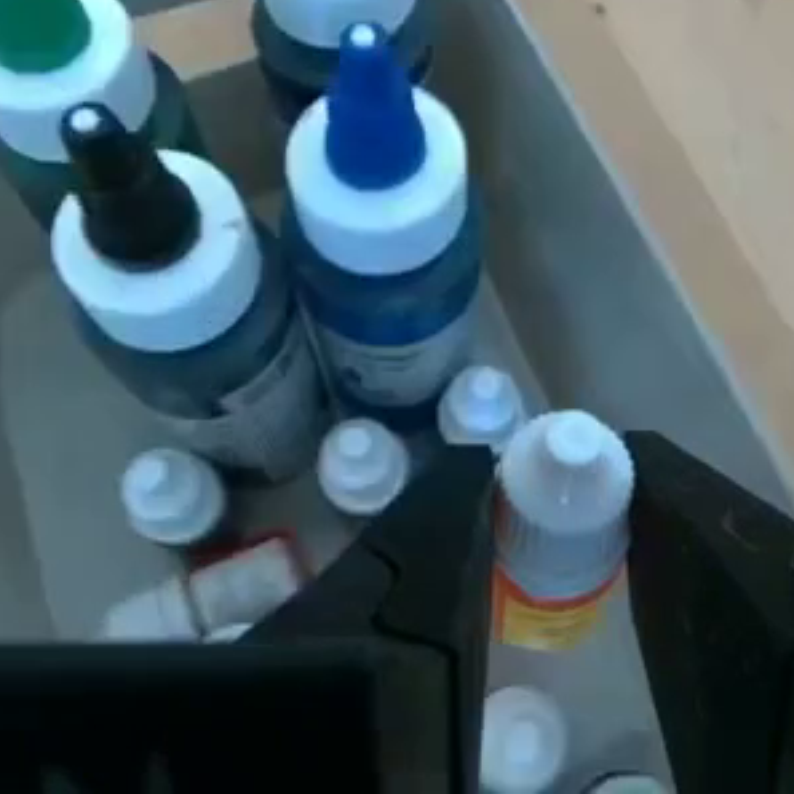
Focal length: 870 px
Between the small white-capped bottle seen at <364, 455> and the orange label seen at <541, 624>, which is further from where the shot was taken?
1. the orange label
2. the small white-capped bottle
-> 2
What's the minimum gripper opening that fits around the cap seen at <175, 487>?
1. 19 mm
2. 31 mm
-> 1
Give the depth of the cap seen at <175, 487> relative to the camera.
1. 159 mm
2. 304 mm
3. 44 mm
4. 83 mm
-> 1
